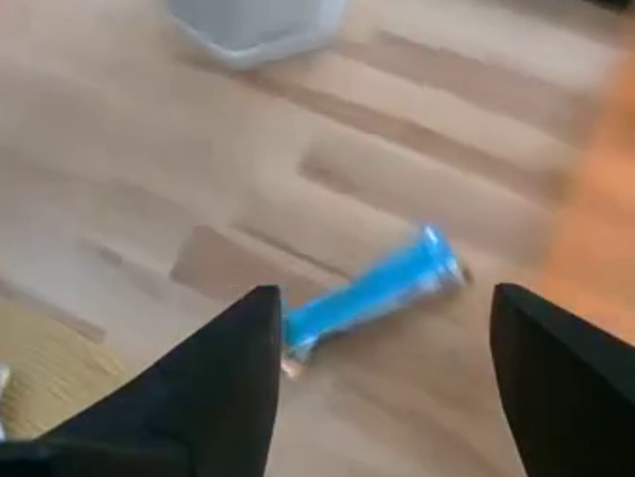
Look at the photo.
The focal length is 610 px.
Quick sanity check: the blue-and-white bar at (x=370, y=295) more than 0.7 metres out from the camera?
no
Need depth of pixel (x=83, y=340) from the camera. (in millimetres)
Its depth is about 372 millimetres.
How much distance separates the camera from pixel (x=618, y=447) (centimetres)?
6.6 centimetres, roughly.
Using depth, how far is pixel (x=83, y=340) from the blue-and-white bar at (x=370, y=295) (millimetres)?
They're about 175 millimetres apart.
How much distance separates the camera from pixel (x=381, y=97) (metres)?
0.387 metres.
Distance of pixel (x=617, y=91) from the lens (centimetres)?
Roughly 36.8 centimetres.
